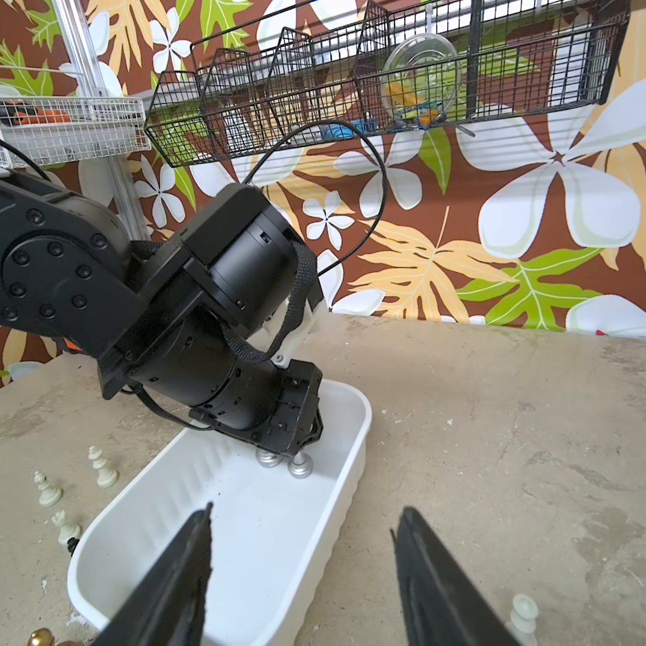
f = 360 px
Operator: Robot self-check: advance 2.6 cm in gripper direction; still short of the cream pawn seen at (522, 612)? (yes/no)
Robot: Yes
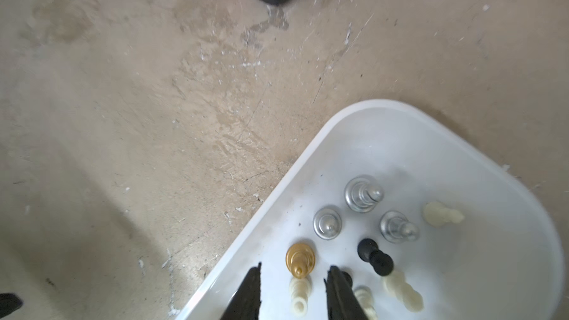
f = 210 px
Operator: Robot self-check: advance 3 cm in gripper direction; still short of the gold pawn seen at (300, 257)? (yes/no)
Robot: Yes
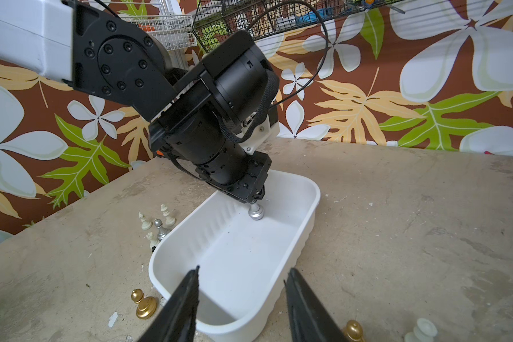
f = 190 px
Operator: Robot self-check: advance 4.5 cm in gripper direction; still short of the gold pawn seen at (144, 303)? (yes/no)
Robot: Yes
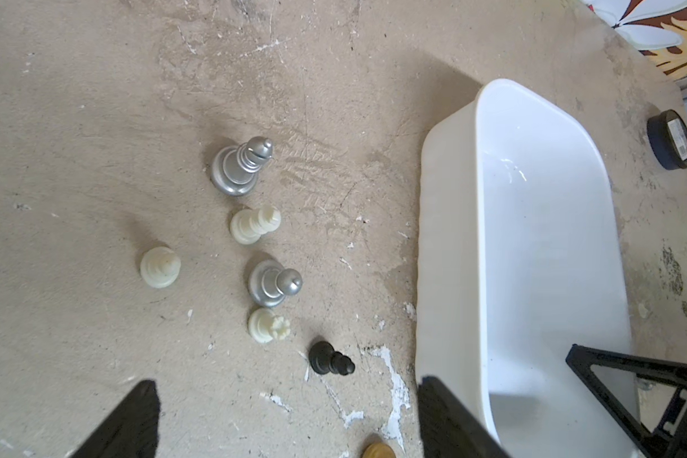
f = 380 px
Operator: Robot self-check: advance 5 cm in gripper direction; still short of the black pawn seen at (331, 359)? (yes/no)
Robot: Yes
